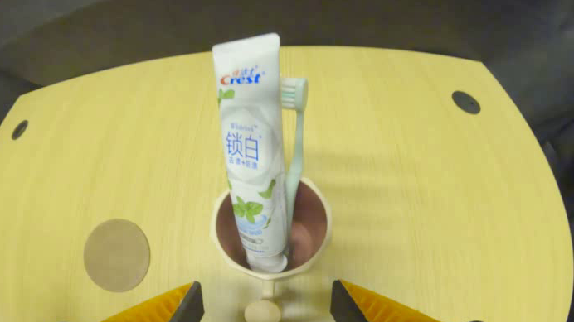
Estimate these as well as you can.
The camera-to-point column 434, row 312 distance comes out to 205 millimetres.
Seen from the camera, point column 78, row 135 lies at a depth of 326 millimetres.
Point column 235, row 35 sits 398 millimetres from the camera.
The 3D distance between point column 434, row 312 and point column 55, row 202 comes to 504 millimetres.
